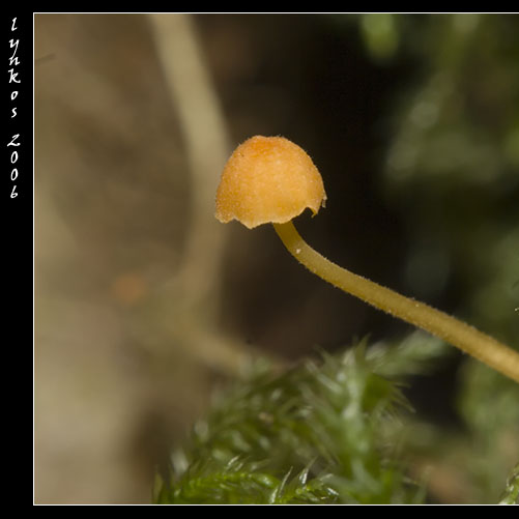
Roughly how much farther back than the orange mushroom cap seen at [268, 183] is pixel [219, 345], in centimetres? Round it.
5
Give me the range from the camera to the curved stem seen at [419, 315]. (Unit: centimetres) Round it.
9
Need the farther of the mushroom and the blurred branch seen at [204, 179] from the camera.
blurred branch
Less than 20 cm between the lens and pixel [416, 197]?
Yes.
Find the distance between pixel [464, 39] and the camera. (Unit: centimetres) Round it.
13
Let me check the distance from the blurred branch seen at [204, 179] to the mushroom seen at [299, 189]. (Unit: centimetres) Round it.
5
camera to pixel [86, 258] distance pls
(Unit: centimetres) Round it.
13
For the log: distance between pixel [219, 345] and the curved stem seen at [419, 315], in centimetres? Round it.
5
